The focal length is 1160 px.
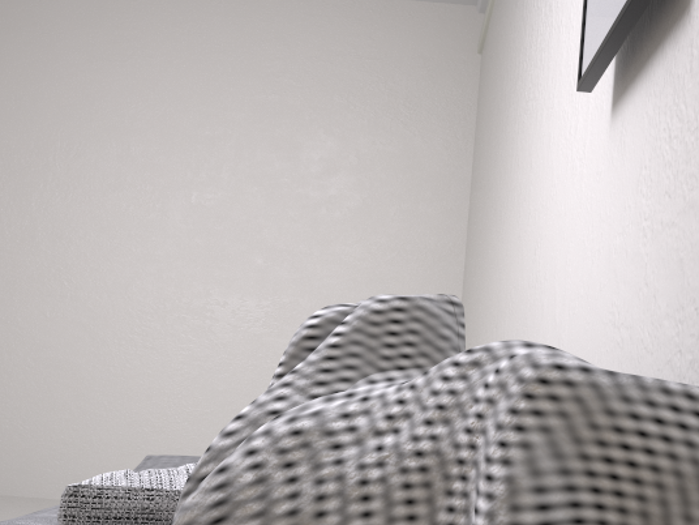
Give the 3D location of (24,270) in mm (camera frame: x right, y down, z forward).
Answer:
(-1966, 58, 7136)

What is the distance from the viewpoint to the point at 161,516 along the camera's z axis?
149 centimetres

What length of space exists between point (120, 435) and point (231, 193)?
1.61m

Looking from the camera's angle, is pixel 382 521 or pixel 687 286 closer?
pixel 382 521

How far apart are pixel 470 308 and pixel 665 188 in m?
4.44

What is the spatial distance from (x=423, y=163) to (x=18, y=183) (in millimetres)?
2460

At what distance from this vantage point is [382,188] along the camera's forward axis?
712cm

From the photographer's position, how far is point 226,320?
23.1 feet

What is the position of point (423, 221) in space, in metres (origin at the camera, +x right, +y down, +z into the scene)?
(0.45, -0.25, 7.08)

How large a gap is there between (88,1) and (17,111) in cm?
80

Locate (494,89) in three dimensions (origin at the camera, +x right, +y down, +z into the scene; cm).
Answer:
(70, -83, 564)

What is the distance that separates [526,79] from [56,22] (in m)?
4.14

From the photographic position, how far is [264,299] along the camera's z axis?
7059 mm

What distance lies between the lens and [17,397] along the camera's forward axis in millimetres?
7044

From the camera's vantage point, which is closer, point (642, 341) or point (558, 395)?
point (558, 395)

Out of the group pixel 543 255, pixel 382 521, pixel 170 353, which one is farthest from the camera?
pixel 170 353

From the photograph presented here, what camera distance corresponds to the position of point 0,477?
6.99 metres

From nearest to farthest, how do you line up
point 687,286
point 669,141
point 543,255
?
point 687,286, point 669,141, point 543,255

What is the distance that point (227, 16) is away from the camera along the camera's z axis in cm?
728

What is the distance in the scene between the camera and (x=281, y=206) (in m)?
7.13

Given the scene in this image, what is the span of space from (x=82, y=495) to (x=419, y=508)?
794 millimetres

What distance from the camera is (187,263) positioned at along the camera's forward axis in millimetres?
7104

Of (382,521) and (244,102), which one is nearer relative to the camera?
(382,521)
